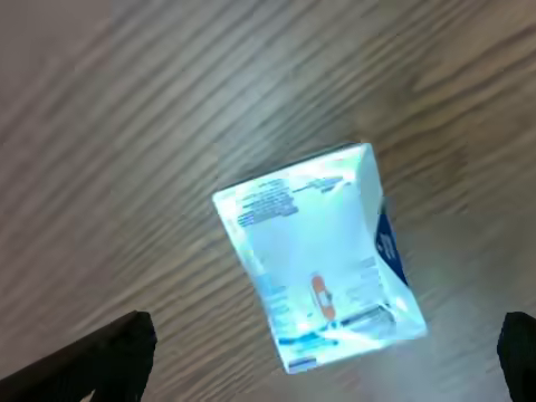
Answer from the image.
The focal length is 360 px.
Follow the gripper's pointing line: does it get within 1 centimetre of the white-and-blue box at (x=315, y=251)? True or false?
false
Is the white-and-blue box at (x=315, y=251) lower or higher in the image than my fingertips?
higher
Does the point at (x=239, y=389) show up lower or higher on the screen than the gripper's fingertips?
lower
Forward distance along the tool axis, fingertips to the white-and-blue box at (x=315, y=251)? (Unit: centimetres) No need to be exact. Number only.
8
